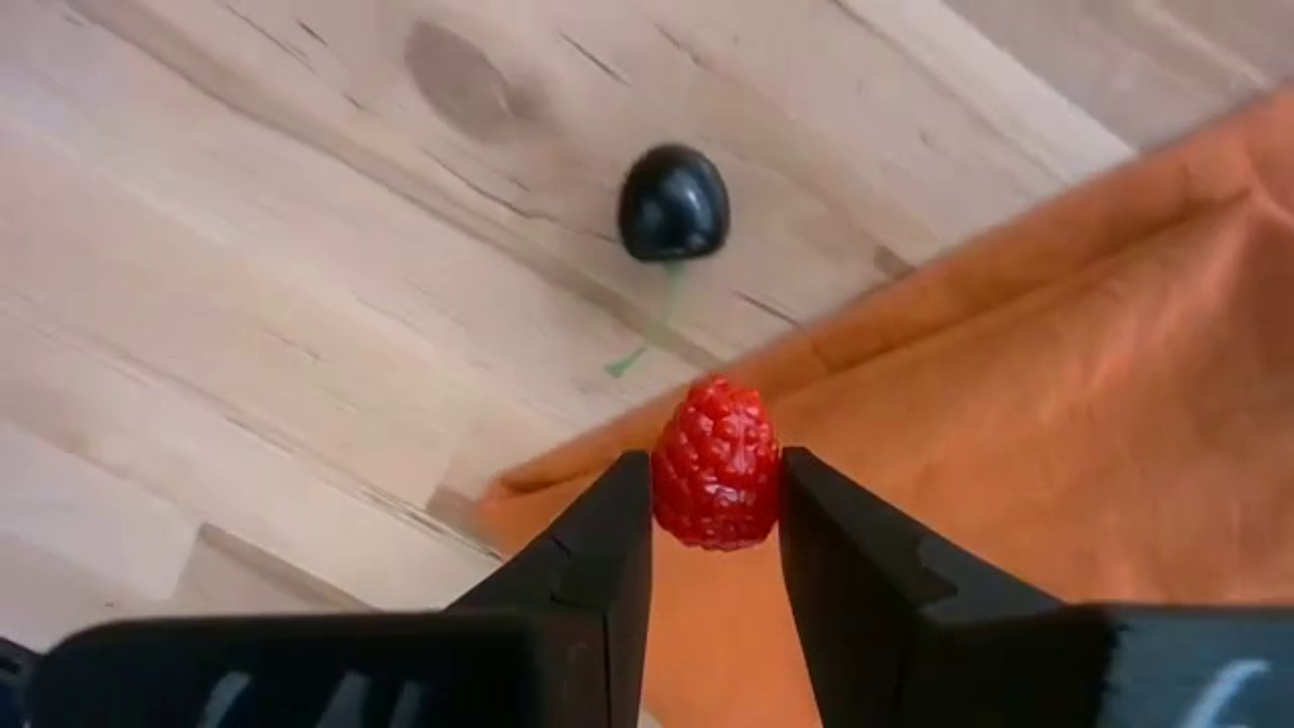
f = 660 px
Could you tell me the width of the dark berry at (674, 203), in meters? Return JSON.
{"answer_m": 0.023}
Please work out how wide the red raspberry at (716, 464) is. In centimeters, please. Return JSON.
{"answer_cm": 1.9}
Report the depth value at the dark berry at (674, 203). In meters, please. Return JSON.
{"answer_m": 0.131}
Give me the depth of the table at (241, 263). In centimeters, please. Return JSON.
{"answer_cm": 16.3}
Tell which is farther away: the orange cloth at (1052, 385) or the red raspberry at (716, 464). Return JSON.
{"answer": "orange cloth"}
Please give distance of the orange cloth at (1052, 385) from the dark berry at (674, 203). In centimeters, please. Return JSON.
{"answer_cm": 9.7}
